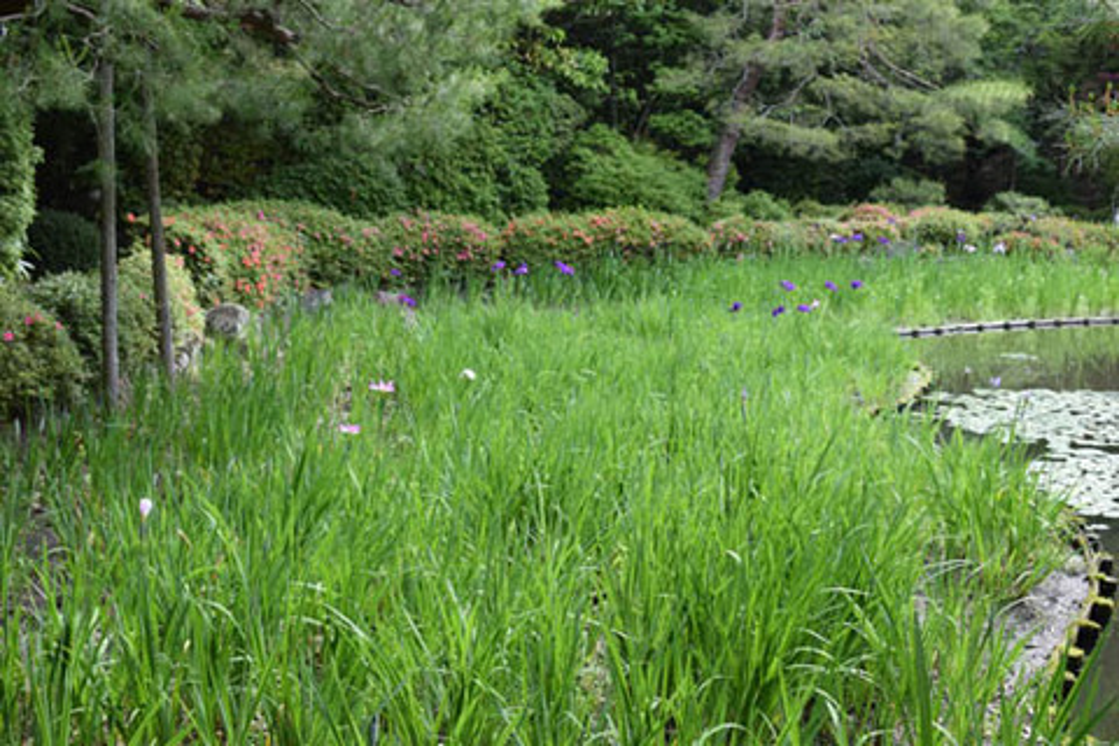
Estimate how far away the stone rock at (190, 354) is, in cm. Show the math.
Edges: (191, 335), (183, 374)
Real size ≈ 20.2 cm
Apparent size = √((191 − 183)² + (374 − 335)²) = 40 px
Focal length ≈ 1070 px
Depth = focal length × real size ÷ apparent size = 1070 × 20.2 ÷ 40 = 540.4 cm
